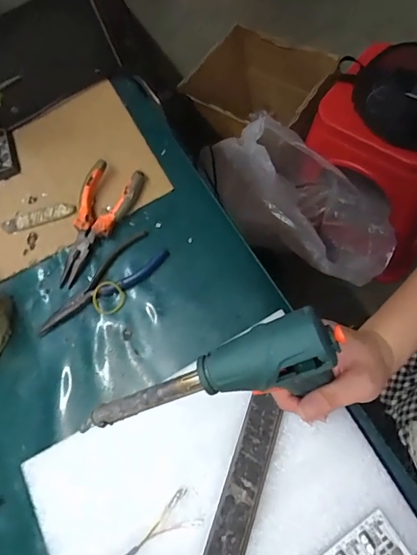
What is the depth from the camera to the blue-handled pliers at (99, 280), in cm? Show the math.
Edge pixels: (39, 335), (169, 252)
True size across the line of sight: about 17.1 cm
Apparent size = sqrt((169 - 39)^2 + (335 - 252)^2) = 154 px
Focal length: about 420 px
Distance = focal length * true size / apparent size = 420 * 17.1 / 154 = 46.6 cm
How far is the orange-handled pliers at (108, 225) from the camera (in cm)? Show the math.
Edge pixels: (143, 172), (61, 288)
True size across the line of sight: about 16.3 cm
Apparent size = sqrt((143 - 61)^2 + (288 - 172)^2) = 142 px
Distance = focal length * true size / apparent size = 420 * 16.3 / 142 = 48.2 cm
